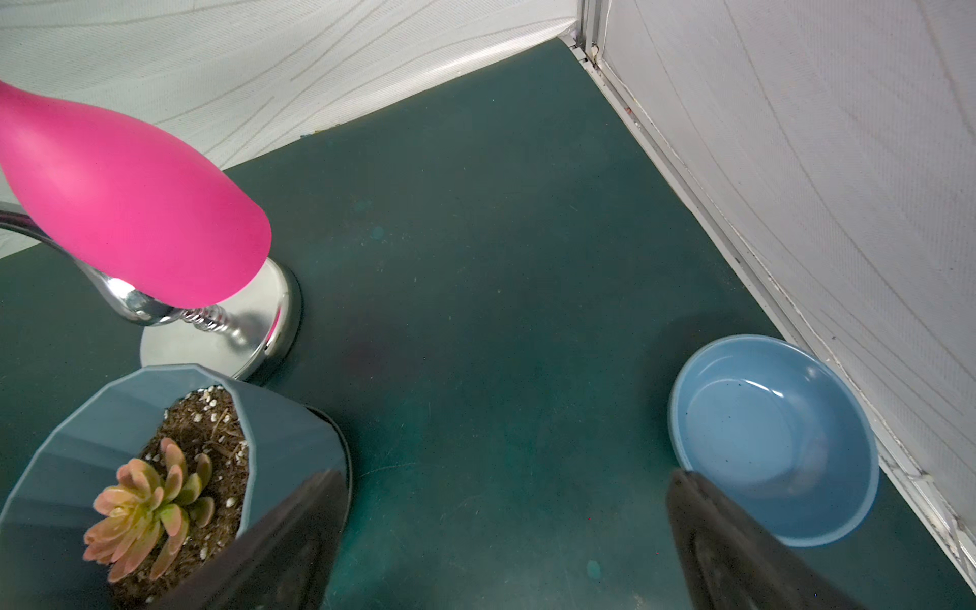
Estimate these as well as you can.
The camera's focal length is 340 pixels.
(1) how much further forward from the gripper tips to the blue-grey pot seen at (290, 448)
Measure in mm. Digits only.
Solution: 82
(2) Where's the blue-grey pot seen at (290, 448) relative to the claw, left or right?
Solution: left
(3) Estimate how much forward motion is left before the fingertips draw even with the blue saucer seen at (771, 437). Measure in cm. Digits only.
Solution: 12.4
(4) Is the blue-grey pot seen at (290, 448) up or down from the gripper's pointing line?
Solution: down
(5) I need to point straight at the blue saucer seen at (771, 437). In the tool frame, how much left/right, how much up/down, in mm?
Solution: right by 202 and down by 110
